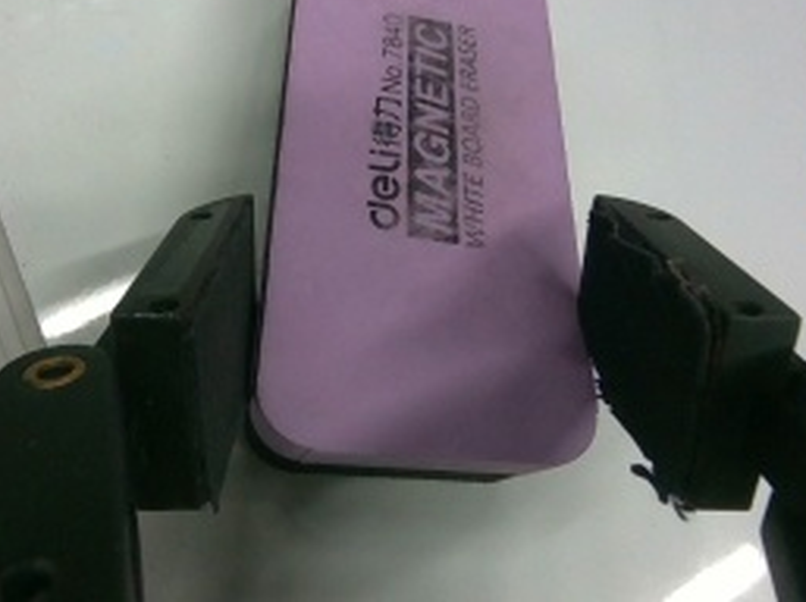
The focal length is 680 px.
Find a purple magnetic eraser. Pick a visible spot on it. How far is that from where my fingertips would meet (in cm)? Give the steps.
Where the fingertips would meet: at (419, 265), depth ≈ 11.2 cm
Purple magnetic eraser: at (424, 377), depth ≈ 9.0 cm
Forward = object depth − fingertip depth = 9.0 − 11.2 = -2.2 cm
Right of the fingertips ≈ -0.1 cm
Down from the fingertips ≈ 1.4 cm
Straight-line distance = √(forward² + right² + down²) = √((-2.2)² + (-0.1)² + 1.4²) = 2.6 cm
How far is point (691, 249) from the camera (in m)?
0.082
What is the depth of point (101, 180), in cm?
13.0
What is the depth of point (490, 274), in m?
0.098
